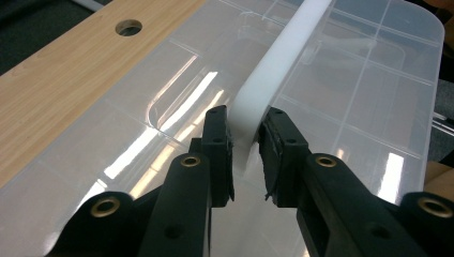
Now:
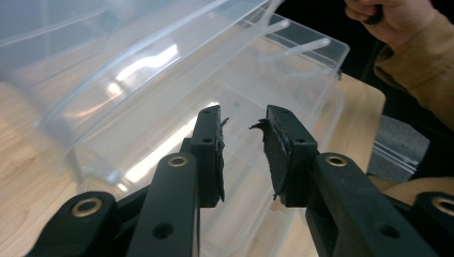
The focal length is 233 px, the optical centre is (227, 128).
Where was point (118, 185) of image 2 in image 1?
hidden
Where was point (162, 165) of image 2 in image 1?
on the gripper
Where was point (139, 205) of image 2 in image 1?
on the gripper
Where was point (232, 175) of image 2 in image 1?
[252, 182]
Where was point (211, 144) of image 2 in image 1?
on the gripper
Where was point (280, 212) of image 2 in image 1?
hidden
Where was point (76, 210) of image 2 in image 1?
on the gripper
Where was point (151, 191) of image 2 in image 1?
on the gripper
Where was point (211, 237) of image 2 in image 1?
out of view
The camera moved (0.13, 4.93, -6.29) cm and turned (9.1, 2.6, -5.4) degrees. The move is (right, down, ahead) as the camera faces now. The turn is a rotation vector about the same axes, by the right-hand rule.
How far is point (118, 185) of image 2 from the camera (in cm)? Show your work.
Same point in image 1: hidden, so can't triangulate
Depth by eye ≈ 31.5 cm
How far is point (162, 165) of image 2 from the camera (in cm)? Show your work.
Same point in image 1: it moves with the camera, so can't triangulate
Depth by eye ≈ 7.3 cm
